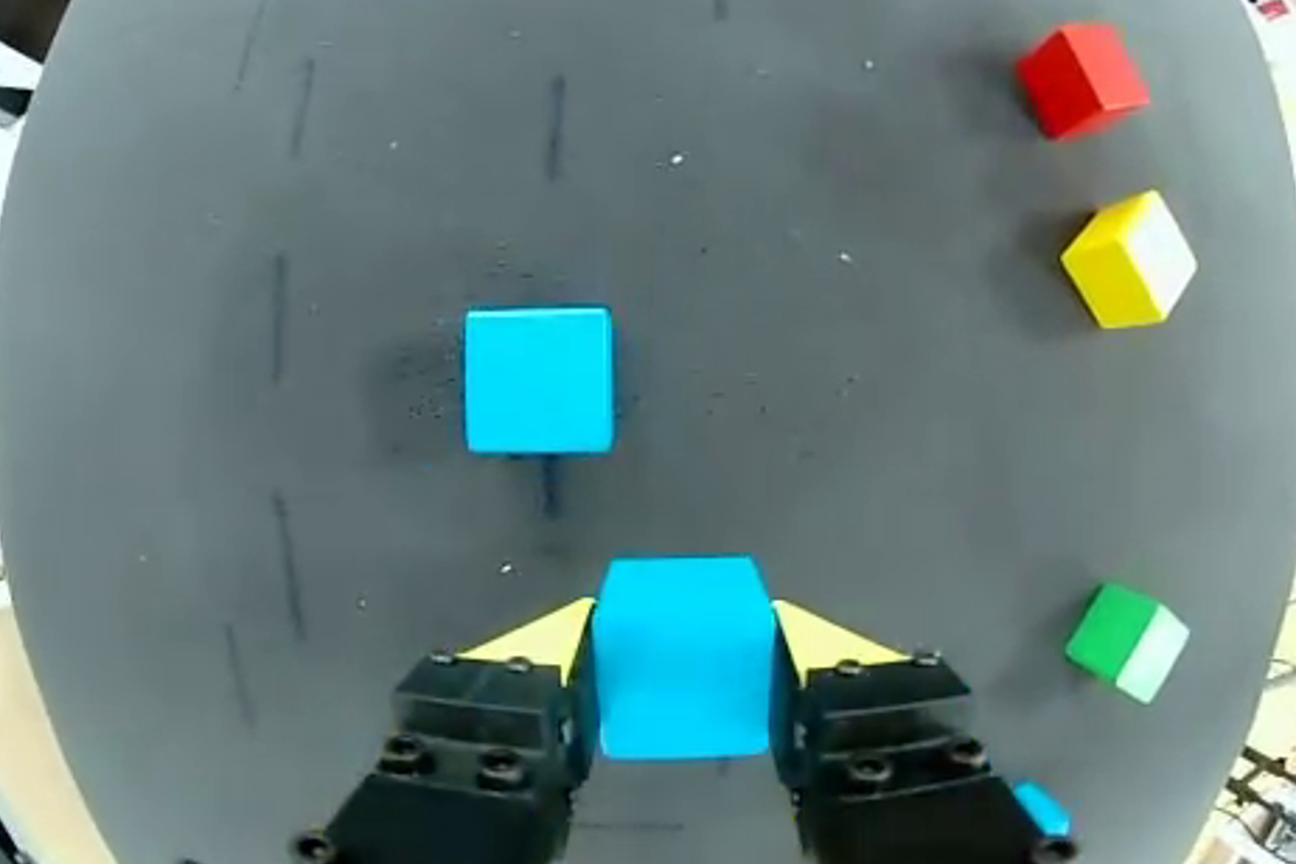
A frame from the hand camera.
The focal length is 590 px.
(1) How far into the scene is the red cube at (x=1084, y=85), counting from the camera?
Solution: Approximately 13.3 centimetres.
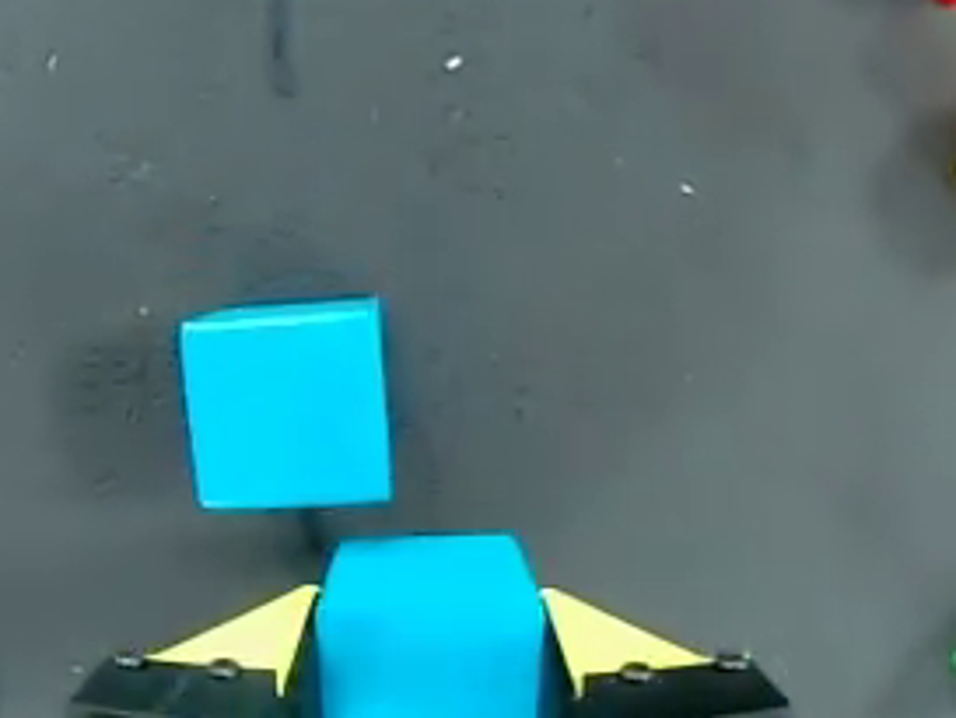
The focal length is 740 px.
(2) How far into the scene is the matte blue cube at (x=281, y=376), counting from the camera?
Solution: Approximately 10.8 centimetres.
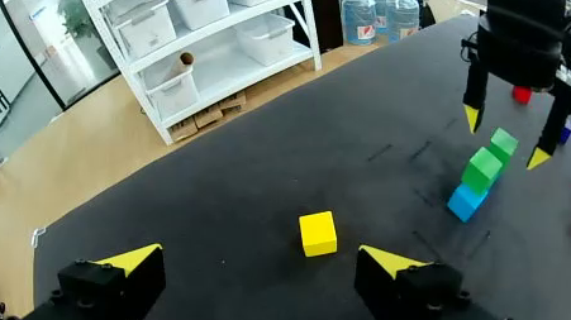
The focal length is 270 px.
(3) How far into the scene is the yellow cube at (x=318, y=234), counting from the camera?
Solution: Approximately 21.9 centimetres.
